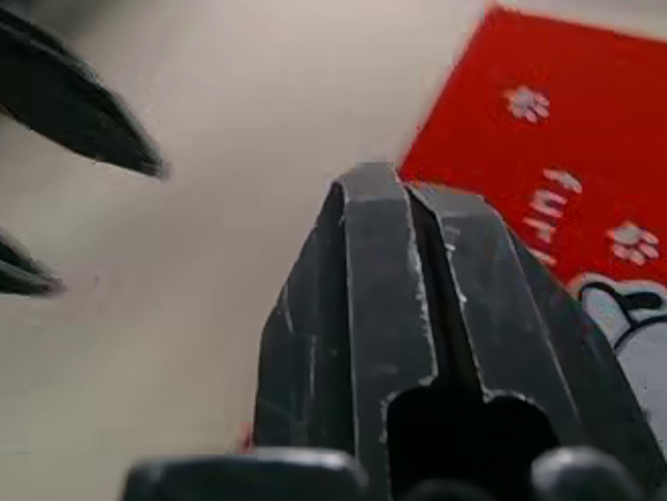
Q1. Estimate, in the real 3D scene, the distance from the surface at [459, 224] to the surface at [400, 205].
A1. Around 0.6 centimeters, point to point.

Q2. If you measured straight from the surface at [497, 364] to the surface at [17, 262] with a ruler, what would you get?
A2. Around 15.3 centimeters.

Q3. Of the surface at [17, 262] and the surface at [548, 447], which one is farther from the camera?
A3. That would be the surface at [17, 262].

Q4. depth from camera for the surface at [369, 398]
A4. 6.5 centimeters or so.

Q5. Judging from the image, how far is the surface at [341, 355] from the surface at [548, 447]?
A5. Roughly 1.8 centimeters in a straight line.

Q6. What's the z-distance of the surface at [497, 364] from the camera?
A6. Depth: 6.7 centimeters.

Q7. Is the surface at [400, 205] out past 3.8 centimeters from the camera? (Y/N)
A7. Y.

Q8. At what distance from the camera does the surface at [459, 224] appear?
A8. It's 8.0 centimeters away.

